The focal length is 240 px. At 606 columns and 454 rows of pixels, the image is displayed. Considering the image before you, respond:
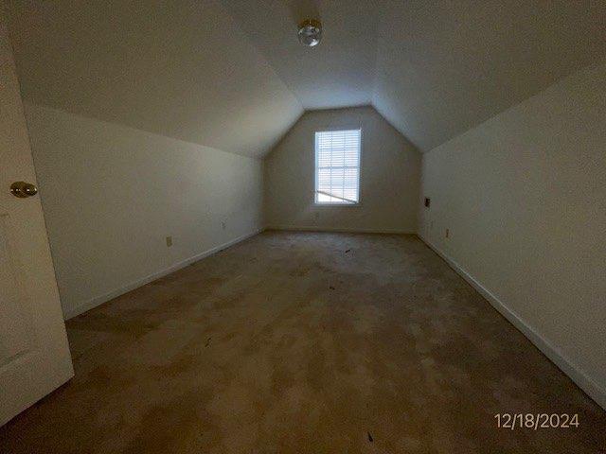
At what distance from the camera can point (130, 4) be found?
1.45 m

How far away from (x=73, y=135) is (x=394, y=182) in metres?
4.63

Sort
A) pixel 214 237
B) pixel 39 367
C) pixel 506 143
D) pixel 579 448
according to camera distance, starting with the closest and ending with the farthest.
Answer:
1. pixel 579 448
2. pixel 39 367
3. pixel 506 143
4. pixel 214 237

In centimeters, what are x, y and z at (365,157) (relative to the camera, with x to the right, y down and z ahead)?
(124, -139, 486)

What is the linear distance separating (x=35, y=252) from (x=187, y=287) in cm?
143

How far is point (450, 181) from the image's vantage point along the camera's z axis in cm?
310

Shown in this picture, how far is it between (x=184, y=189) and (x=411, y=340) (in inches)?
115

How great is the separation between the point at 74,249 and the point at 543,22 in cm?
321

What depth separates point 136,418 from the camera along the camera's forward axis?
1.04 meters

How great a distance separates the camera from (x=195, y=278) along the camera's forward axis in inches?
105

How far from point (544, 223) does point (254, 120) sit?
3.47m

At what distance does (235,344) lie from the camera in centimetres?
154

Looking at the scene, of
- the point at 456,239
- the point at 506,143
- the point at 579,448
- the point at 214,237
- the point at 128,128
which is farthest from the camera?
the point at 214,237

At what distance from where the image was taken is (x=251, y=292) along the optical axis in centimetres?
229

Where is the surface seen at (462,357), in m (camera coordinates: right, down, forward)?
(0.92, 0.75, 1.39)

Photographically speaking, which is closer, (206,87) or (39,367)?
(39,367)

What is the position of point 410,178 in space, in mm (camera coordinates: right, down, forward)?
(2092, -949, 4734)

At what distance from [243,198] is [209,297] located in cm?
266

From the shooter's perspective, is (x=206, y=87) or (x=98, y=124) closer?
(x=98, y=124)

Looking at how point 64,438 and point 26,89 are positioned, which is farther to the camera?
point 26,89

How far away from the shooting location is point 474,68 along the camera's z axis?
1.76 m

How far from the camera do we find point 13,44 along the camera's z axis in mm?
1306

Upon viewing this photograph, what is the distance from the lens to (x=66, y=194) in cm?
182
